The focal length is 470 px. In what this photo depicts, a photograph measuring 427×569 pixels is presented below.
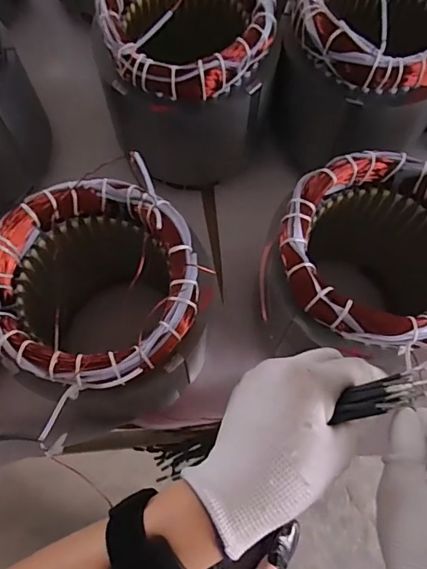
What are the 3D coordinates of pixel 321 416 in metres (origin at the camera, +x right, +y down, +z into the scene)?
(0.056, 0.068, 0.239)

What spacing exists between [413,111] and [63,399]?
0.36 m

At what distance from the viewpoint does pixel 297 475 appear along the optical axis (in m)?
0.23

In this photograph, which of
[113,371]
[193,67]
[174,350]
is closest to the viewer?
[113,371]

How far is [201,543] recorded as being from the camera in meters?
0.23

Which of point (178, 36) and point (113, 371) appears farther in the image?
point (178, 36)

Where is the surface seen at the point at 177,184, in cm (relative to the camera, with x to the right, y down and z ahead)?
(-3.7, -10.2, 50.0)

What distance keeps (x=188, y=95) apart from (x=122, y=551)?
317 mm

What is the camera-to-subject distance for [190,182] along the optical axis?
19.38 inches

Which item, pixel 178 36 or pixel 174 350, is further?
pixel 178 36

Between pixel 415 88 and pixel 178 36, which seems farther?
pixel 178 36

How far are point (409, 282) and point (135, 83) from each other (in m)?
0.30

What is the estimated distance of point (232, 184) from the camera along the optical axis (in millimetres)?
512

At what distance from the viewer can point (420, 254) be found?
17.79 inches

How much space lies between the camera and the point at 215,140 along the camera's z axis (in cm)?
43.3

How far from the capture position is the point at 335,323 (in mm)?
297

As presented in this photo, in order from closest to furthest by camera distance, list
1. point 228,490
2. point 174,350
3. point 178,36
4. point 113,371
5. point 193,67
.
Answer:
point 228,490
point 113,371
point 174,350
point 193,67
point 178,36

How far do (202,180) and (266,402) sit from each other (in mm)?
302

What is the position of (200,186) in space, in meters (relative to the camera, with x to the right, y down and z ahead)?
(-0.013, -0.100, 0.502)

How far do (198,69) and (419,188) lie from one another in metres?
0.18

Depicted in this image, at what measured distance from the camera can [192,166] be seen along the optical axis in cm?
46.6

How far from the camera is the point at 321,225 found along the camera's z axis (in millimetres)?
511

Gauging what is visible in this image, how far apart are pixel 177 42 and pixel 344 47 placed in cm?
17.6
